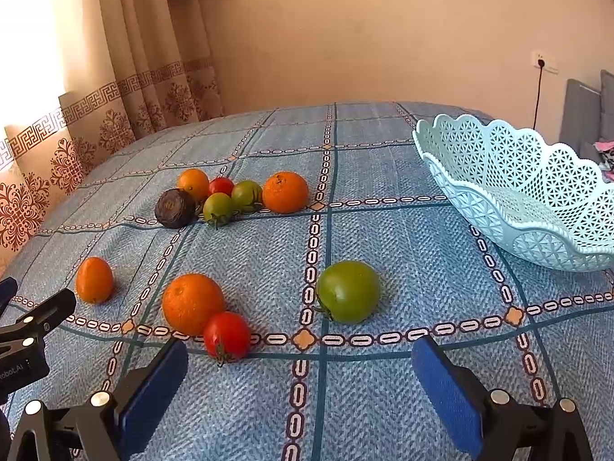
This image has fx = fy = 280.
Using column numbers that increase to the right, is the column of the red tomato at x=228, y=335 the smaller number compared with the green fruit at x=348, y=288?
yes
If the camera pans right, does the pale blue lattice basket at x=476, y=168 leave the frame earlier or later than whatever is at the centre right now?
later
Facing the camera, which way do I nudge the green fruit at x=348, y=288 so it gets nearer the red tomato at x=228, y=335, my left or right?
right
